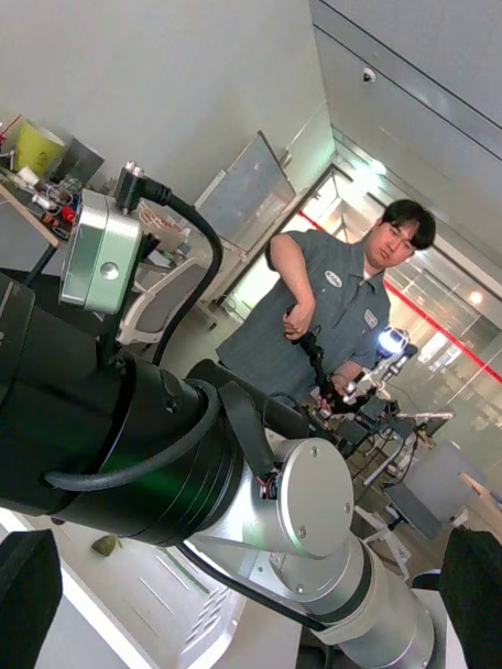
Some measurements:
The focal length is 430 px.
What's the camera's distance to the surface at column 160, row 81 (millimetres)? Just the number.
2655
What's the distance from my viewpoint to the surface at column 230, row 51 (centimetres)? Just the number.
292.6
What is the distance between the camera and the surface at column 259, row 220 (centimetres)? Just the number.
487.2
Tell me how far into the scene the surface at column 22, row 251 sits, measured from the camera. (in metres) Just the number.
2.739
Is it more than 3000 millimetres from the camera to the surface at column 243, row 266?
yes
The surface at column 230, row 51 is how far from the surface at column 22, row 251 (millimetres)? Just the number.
1950
